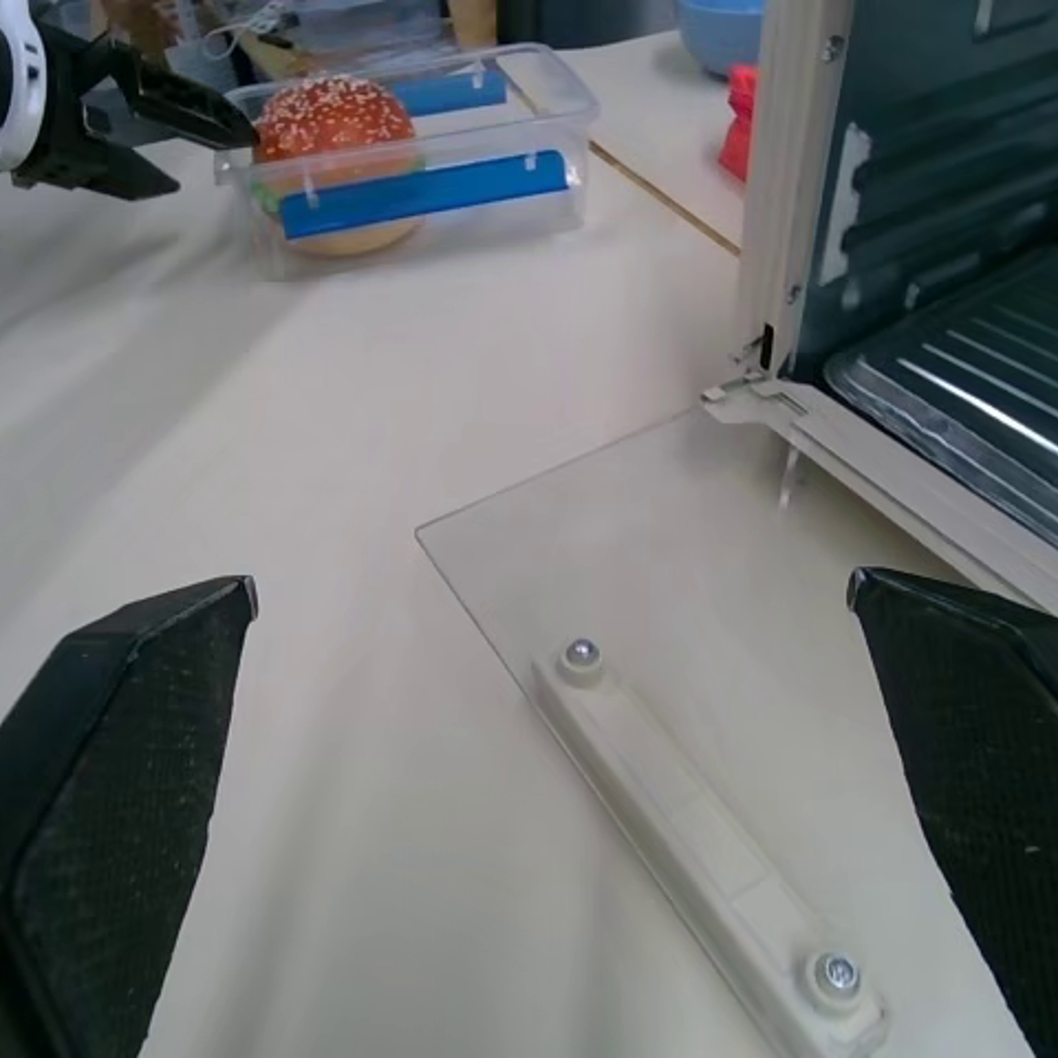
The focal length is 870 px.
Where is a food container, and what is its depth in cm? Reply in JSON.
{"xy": [494, 159], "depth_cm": 43.3}
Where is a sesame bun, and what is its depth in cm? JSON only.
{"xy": [322, 115], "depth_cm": 43.1}
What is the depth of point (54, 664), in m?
0.072
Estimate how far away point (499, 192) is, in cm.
43.7
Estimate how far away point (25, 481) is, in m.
0.352
